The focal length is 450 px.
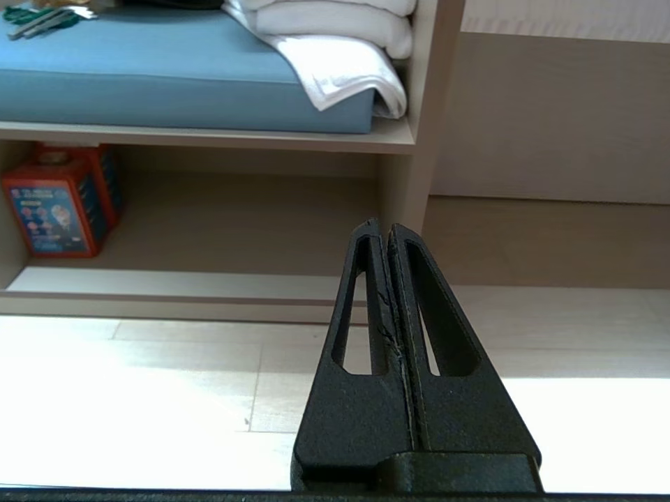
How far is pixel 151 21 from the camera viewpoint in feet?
2.728

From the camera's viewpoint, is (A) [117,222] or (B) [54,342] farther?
(A) [117,222]

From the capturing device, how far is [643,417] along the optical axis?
2.678 ft

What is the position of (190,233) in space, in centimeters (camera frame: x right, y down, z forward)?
(-33.8, -4.2, 107.9)

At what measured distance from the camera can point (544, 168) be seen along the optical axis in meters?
1.302

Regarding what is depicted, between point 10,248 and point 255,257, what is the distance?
1.593ft

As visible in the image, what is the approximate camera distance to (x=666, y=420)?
814mm

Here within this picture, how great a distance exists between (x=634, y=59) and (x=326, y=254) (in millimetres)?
928

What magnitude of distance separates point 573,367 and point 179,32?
3.247ft

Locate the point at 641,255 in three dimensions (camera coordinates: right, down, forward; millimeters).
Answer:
(829, 12, 1179)

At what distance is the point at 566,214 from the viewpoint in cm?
131.8

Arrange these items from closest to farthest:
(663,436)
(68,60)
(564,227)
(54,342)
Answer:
(68,60) → (663,436) → (54,342) → (564,227)

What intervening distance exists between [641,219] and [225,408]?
127.3 cm

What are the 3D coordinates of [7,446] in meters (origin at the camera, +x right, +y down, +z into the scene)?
(-0.535, 0.321, 0.751)

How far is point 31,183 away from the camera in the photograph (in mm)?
887

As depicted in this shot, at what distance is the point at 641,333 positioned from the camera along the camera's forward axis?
974 mm

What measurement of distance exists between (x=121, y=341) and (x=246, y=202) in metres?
0.452

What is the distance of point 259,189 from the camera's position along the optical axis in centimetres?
123.2

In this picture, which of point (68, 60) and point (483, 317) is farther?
point (483, 317)

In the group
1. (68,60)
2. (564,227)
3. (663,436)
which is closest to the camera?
(68,60)

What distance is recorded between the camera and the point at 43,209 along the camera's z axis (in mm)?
919

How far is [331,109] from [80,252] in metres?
0.651

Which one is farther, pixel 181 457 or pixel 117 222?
pixel 117 222
